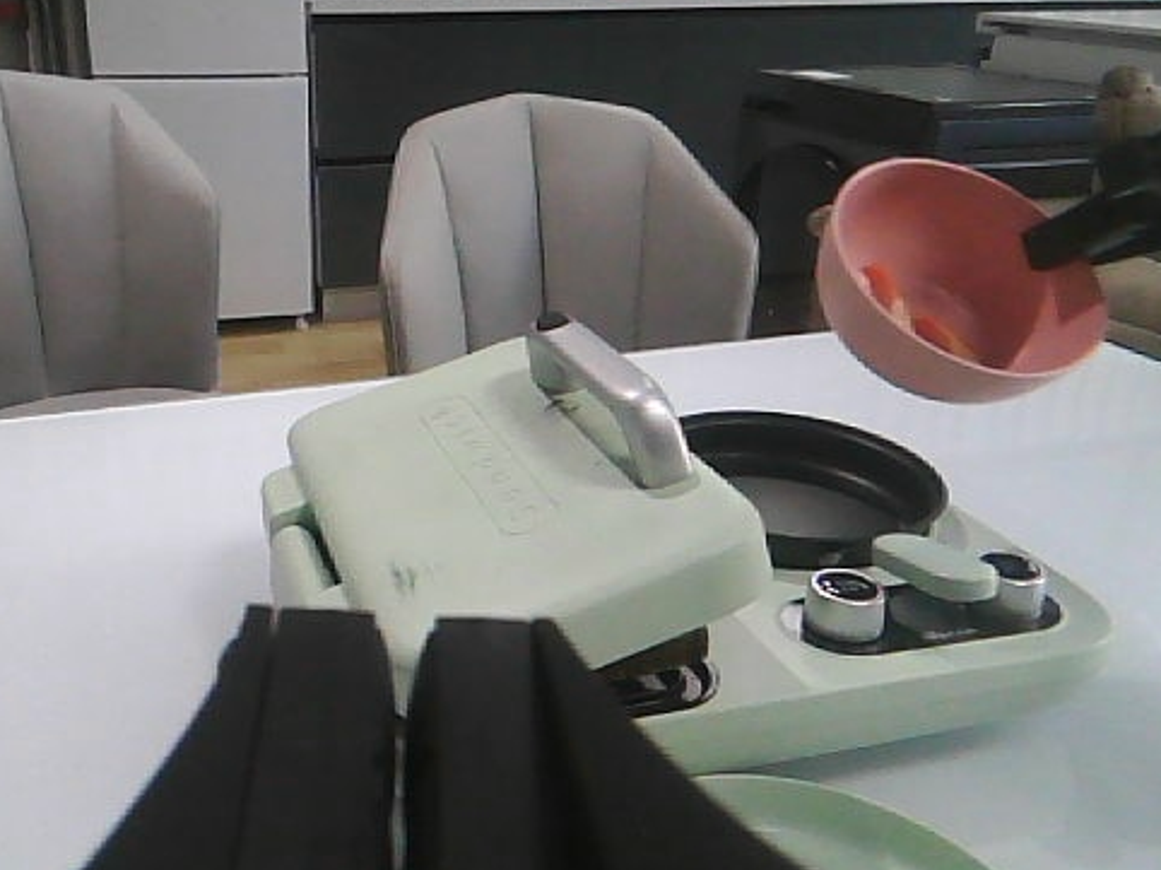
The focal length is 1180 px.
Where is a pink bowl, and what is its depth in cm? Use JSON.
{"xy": [930, 222], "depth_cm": 59.6}
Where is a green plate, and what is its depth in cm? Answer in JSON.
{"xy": [899, 868], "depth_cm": 46.7}
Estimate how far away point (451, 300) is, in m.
1.45
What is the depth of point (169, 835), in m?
0.08
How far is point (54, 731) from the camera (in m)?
0.56
